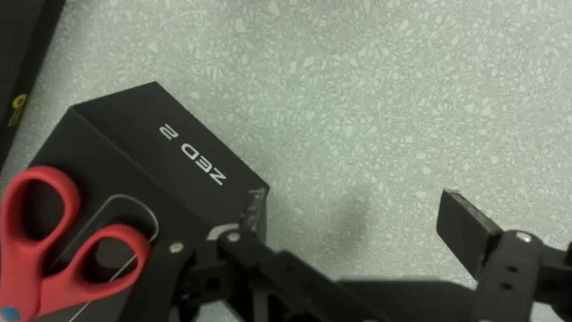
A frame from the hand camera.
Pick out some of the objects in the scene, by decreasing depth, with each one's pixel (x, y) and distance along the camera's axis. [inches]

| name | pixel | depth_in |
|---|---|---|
| black box | [27, 28] | 7.2 |
| red scissors | [26, 294] | 6.5 |
| black box | [129, 154] | 5.6 |

